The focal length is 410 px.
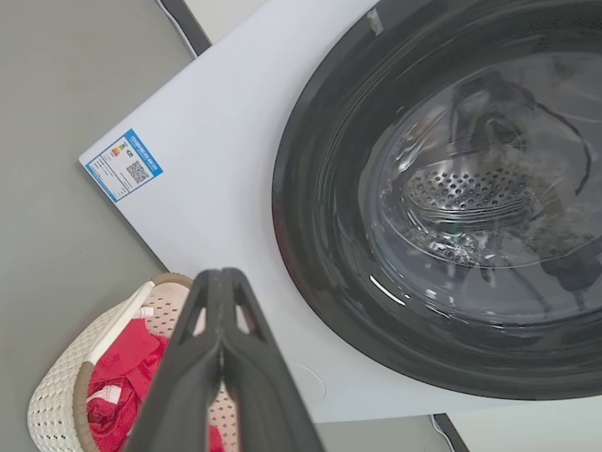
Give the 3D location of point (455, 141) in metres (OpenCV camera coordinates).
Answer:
(0.158, -0.087, 0.470)

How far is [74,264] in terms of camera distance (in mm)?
493

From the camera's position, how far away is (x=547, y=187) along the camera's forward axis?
1.571 feet

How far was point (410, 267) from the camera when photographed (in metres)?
0.545

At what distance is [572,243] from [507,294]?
3.59 inches

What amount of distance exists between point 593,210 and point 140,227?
20.68 inches

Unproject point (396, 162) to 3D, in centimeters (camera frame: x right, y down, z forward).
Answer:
(10.0, -6.7, 47.5)

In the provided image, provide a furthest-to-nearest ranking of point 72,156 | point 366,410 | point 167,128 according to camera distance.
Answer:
point 366,410, point 72,156, point 167,128

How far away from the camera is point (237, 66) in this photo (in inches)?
16.90

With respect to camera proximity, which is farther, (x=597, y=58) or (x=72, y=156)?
(x=72, y=156)

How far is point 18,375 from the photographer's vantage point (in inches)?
15.10

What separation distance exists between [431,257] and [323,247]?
0.141 m

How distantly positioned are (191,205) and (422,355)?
0.358 meters

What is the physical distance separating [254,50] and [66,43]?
0.404 m

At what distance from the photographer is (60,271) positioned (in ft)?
1.543

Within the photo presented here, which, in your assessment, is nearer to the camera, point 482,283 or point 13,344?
point 13,344

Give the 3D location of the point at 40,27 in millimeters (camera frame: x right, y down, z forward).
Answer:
(-392, -306, 584)

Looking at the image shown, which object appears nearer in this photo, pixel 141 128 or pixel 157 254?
pixel 141 128

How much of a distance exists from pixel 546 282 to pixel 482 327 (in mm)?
87

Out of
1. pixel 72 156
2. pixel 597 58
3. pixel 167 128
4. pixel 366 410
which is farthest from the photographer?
pixel 366 410

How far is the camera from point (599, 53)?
378 millimetres

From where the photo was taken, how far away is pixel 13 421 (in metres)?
0.363

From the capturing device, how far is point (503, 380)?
54.8 cm
